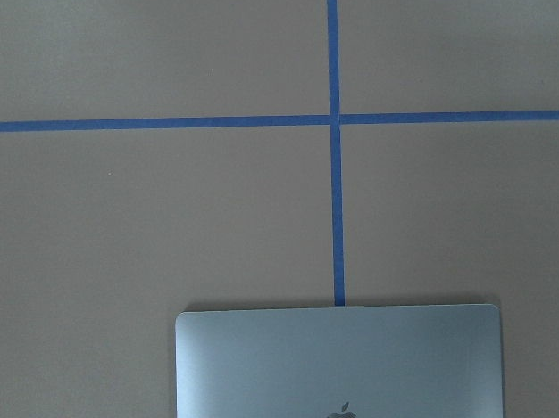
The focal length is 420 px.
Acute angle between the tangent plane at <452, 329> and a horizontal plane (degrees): 1 degree
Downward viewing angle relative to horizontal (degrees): 88 degrees
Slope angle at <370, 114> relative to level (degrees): 0 degrees
